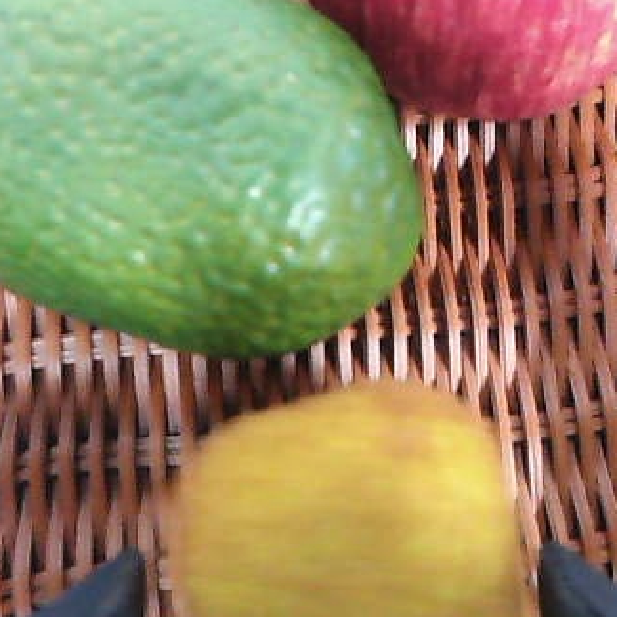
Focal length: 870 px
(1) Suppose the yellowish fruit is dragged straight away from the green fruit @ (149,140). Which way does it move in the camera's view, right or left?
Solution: right
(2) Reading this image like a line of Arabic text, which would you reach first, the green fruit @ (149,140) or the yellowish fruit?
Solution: the yellowish fruit
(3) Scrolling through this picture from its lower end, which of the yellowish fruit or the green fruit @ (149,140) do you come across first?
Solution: the yellowish fruit
